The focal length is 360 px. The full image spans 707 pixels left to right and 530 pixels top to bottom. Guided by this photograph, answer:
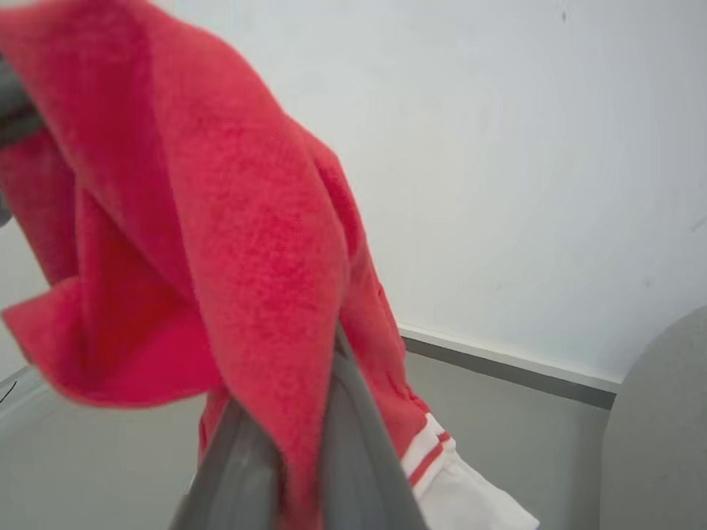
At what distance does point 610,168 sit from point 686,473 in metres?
0.37

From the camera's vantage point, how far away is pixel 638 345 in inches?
22.05

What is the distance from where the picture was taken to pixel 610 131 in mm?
489

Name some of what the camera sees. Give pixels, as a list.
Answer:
- cloth (296, 441)
- clothing (255, 280)
- white-trimmed hem (455, 478)

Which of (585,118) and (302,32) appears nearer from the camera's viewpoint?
(585,118)

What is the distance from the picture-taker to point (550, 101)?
510mm

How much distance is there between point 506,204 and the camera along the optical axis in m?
0.59

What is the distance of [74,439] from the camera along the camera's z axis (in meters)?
0.57

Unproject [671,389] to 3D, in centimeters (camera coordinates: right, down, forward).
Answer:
(33.0, 12.9, 38.5)

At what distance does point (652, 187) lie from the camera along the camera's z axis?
1.597ft

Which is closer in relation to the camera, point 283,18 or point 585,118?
point 585,118

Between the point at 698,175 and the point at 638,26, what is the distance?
0.612ft

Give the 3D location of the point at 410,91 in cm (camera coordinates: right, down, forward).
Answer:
(8.8, -27.2, 59.7)

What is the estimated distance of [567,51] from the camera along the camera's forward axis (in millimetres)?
481

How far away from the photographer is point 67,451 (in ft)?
1.80

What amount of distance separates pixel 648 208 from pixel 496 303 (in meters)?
0.25

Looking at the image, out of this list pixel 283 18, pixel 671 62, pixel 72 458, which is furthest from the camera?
pixel 283 18

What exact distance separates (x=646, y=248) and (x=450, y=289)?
0.29 metres
